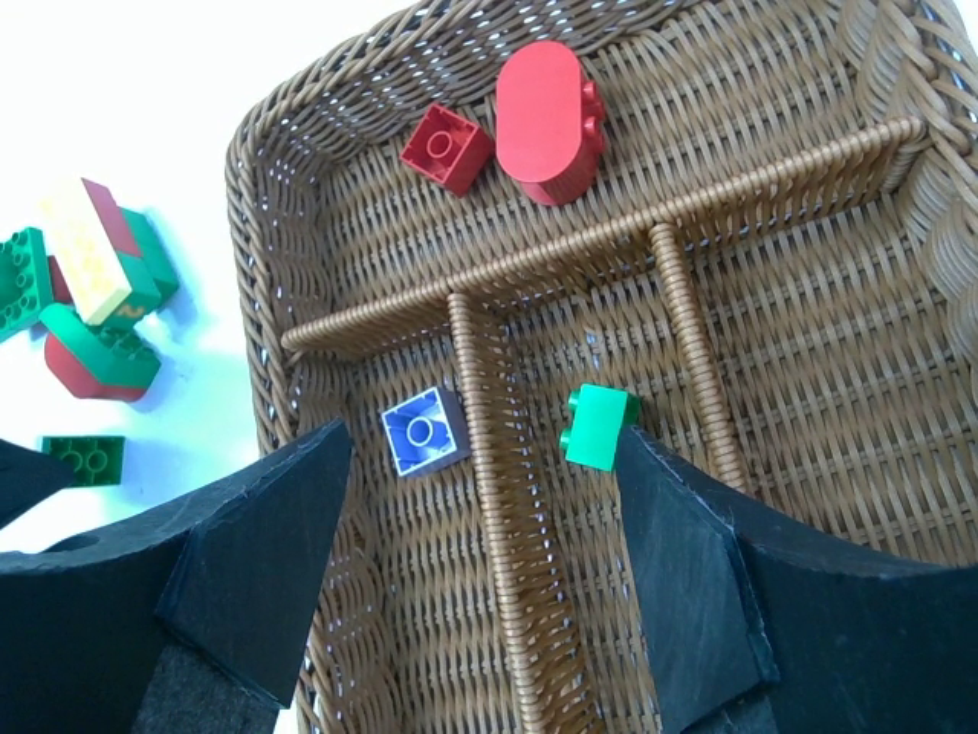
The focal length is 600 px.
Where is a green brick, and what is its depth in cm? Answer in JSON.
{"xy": [25, 276], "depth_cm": 38.9}
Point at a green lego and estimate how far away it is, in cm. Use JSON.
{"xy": [602, 409], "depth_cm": 23.3}
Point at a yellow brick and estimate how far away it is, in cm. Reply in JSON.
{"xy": [77, 237], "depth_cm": 35.2}
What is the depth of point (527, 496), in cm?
25.6
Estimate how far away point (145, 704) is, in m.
0.07
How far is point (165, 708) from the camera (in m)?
0.07
